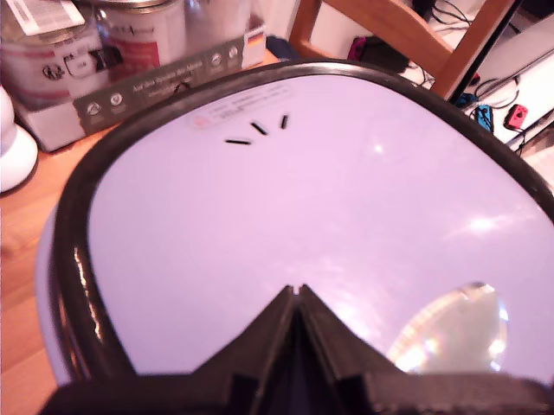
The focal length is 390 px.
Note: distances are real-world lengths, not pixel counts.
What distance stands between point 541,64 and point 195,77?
155.6 centimetres

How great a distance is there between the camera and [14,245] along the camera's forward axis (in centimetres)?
37.0

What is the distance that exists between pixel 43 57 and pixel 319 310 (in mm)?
389

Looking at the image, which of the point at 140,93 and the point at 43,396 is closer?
the point at 43,396

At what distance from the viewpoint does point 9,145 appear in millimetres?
383

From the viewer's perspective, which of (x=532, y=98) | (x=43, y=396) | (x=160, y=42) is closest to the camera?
(x=43, y=396)

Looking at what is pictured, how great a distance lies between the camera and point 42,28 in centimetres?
36.7

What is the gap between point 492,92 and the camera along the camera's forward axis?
1363 mm

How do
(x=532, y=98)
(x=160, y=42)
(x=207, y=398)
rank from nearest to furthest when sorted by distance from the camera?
(x=207, y=398) → (x=160, y=42) → (x=532, y=98)

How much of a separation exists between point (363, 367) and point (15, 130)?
43.4cm

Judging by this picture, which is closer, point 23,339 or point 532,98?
point 23,339

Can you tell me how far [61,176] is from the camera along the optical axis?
1.386ft

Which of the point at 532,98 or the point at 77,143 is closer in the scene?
the point at 77,143

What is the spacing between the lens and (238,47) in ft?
1.793

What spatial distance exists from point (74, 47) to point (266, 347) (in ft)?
1.327

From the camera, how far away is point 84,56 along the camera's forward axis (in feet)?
1.308

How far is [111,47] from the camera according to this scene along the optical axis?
417 millimetres

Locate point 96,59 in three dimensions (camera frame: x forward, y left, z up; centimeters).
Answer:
(41.1, 19.2, 15.4)

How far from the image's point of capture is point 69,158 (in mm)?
438

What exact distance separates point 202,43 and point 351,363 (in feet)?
1.623

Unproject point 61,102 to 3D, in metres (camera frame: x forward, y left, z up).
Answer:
(0.410, 0.227, 0.108)

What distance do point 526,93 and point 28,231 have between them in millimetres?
1566

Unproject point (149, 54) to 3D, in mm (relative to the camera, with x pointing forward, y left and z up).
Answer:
(452, 150, 174)
